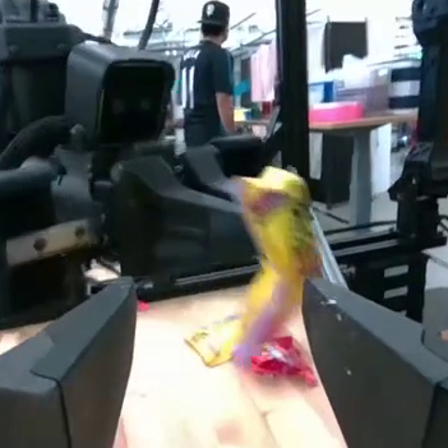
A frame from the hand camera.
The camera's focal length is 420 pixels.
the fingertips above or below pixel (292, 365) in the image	Above.
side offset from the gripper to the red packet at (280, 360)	87 millimeters to the right.
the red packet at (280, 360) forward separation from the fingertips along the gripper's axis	250 millimeters.
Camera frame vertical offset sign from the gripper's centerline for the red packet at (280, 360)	Down.
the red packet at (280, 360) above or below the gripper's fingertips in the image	Below.
